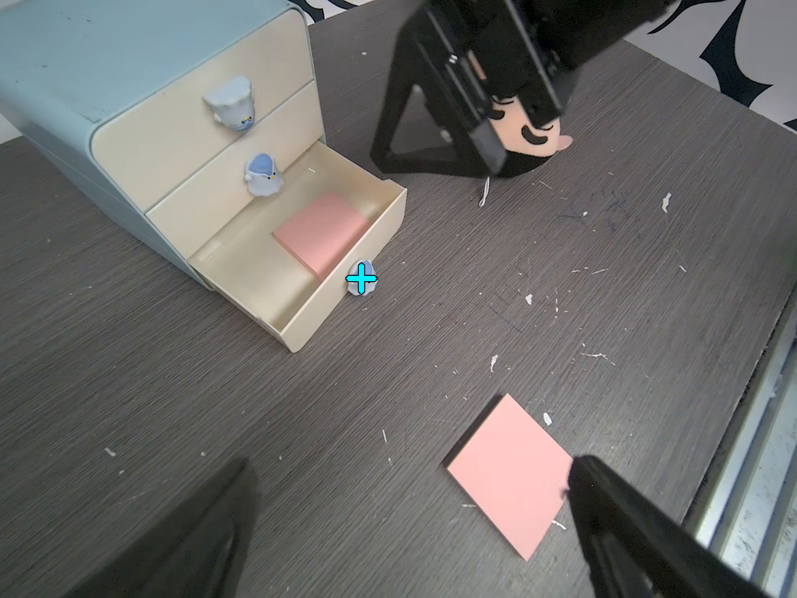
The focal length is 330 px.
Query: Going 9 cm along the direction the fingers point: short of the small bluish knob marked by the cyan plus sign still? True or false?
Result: True.
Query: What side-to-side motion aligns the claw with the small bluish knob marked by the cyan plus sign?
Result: Left 3.9 cm.
